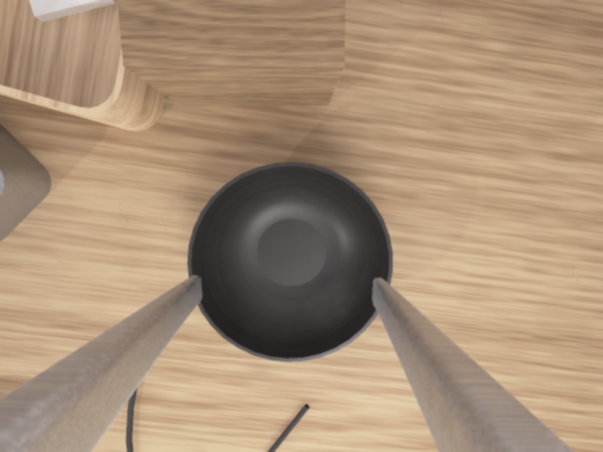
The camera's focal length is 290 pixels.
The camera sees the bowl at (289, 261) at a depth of 269 mm.
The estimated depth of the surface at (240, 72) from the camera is 180 mm.
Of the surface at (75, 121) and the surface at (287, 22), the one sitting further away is the surface at (75, 121).
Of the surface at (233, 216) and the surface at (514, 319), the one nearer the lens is the surface at (233, 216).
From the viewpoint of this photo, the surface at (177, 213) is 265 mm away.
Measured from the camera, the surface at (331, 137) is 259 mm away.
